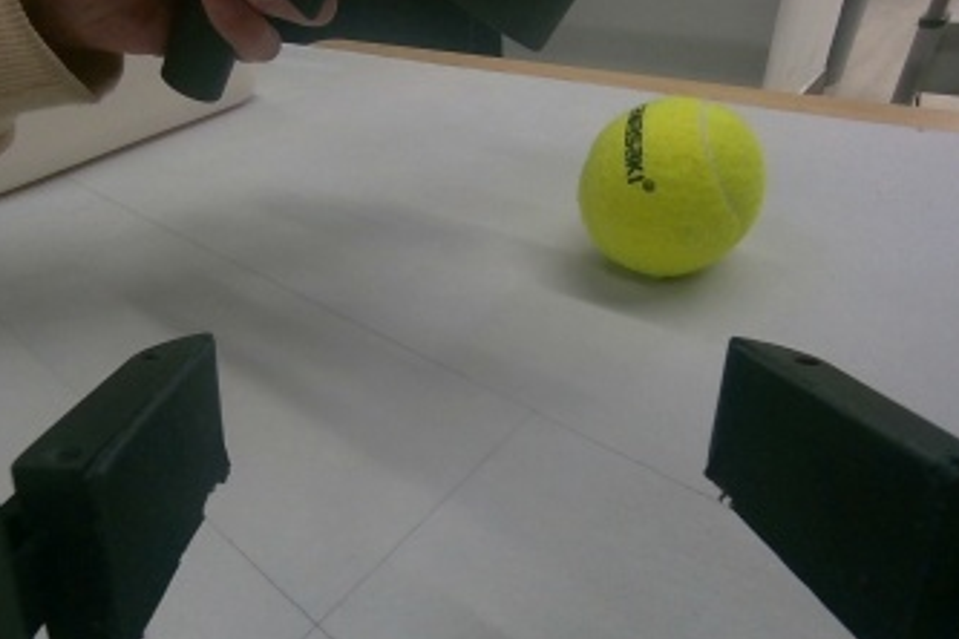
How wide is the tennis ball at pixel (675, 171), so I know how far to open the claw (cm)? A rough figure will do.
6 cm

